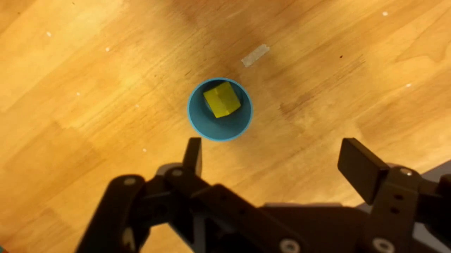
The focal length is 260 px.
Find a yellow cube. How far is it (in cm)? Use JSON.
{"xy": [222, 100], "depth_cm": 35.7}
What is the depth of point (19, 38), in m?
0.384
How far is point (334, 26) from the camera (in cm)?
36.6
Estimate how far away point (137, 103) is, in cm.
41.2
